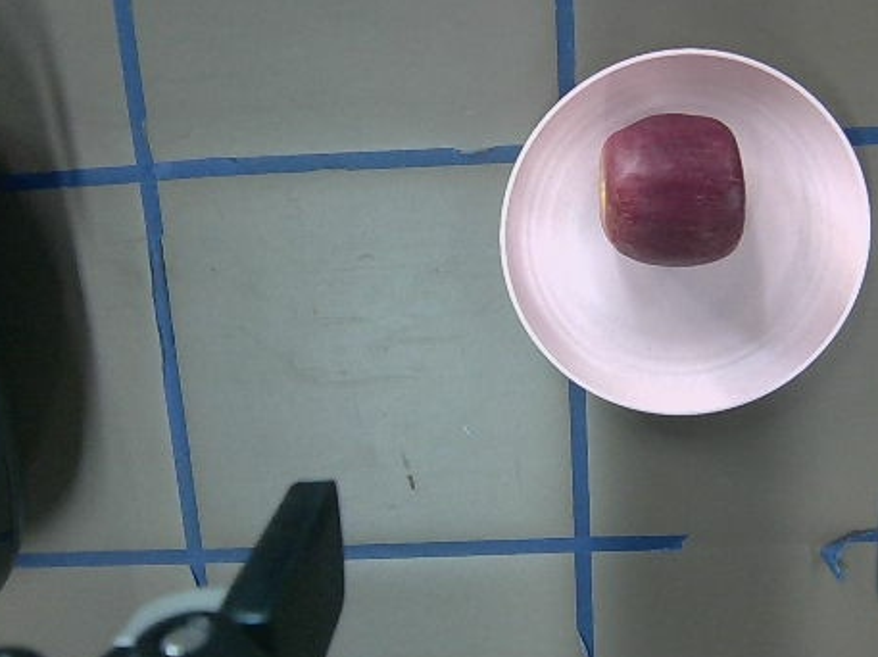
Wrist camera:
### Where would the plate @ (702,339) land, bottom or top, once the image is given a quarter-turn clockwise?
Bottom

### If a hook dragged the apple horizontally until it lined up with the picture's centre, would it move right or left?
Left

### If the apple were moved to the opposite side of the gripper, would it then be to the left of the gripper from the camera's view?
Yes

